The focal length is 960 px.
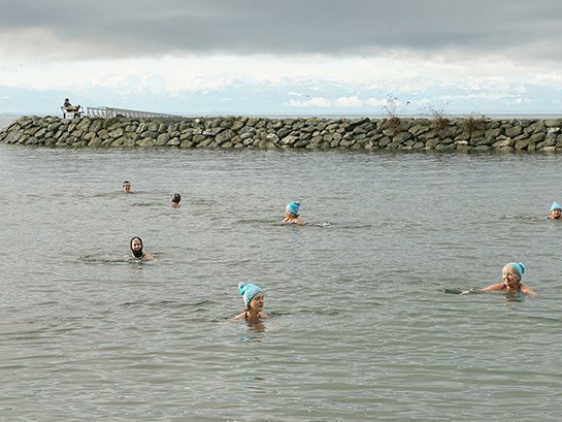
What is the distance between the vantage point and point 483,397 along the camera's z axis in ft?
40.7

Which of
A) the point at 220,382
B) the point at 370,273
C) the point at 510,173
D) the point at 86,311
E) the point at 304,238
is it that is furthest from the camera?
the point at 510,173

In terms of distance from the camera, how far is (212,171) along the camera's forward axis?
5479 cm

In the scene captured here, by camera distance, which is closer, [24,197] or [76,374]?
[76,374]

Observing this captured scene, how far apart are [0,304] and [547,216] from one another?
20538 millimetres

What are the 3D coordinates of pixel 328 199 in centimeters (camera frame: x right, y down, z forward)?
(195, -47, 3952)

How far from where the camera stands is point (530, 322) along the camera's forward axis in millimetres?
16730

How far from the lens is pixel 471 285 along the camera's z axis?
20.5 meters

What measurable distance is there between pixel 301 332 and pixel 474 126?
59.9 metres

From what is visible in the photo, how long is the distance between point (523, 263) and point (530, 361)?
976 centimetres

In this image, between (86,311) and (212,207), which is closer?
(86,311)

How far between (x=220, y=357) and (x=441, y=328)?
400 cm

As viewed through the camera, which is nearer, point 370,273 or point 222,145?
point 370,273

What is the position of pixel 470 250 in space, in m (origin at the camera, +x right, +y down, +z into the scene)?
(5.09, 1.05, 25.77)

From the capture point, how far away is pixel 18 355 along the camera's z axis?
15.1 metres

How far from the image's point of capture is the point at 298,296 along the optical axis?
19653 millimetres

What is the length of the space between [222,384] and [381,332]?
3863 millimetres

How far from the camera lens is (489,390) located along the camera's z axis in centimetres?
1269

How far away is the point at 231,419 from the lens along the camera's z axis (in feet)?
38.7

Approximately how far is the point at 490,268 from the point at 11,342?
1155 centimetres

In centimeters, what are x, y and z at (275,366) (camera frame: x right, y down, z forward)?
(-7, 227, 1413)

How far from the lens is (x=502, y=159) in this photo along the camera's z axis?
202 feet

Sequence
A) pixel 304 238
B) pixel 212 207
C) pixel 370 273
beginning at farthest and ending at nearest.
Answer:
1. pixel 212 207
2. pixel 304 238
3. pixel 370 273
